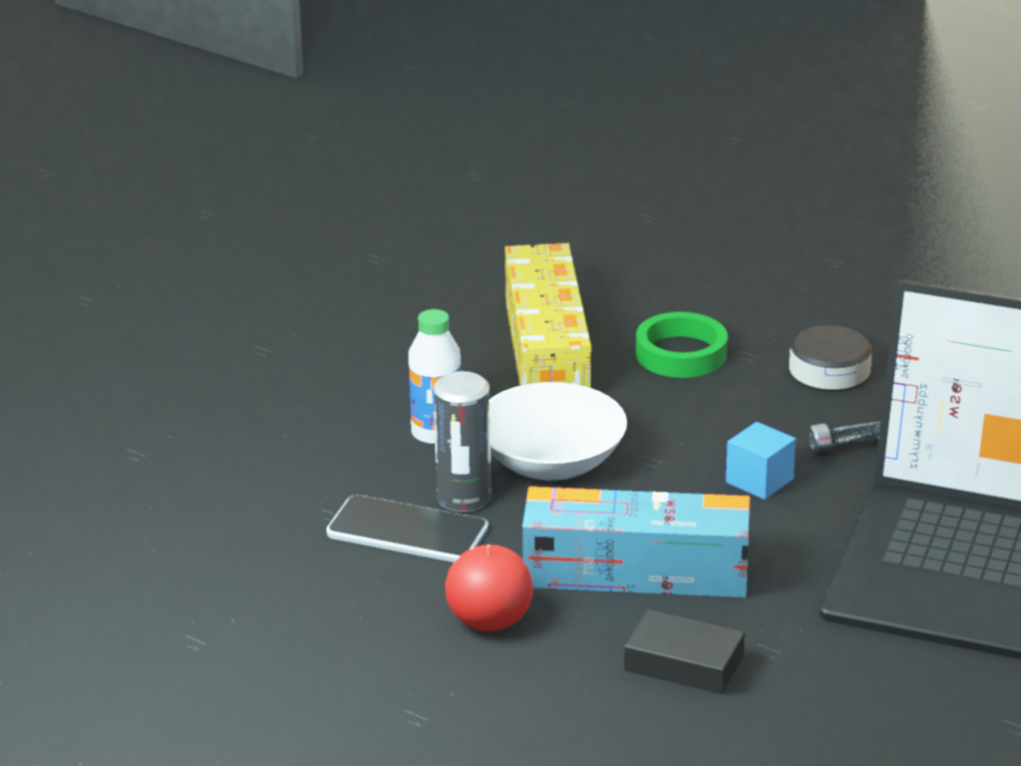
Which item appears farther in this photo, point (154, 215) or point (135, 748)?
point (154, 215)

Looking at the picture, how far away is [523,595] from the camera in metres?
2.438

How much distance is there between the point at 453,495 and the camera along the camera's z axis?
8.594ft

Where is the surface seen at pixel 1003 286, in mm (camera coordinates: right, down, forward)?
(551, -108, 3007)

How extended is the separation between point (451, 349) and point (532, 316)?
0.486ft

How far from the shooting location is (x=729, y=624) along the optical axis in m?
2.471

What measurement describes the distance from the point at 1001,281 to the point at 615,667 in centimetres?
83.8

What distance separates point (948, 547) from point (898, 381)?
17.1cm

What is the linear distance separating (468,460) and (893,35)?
1.261m

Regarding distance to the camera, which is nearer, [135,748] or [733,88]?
[135,748]

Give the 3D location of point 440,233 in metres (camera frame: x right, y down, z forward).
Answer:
(-0.082, -0.173, 3.128)

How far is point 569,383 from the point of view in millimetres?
2789

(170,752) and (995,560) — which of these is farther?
(995,560)

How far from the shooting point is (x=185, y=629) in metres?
2.474

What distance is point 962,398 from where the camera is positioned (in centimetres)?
259.3

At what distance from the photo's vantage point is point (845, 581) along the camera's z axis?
2.507 metres

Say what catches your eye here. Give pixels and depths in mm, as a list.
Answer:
- cube (760, 460): 2630 mm
- can (463, 442): 2586 mm

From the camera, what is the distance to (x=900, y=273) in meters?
3.035
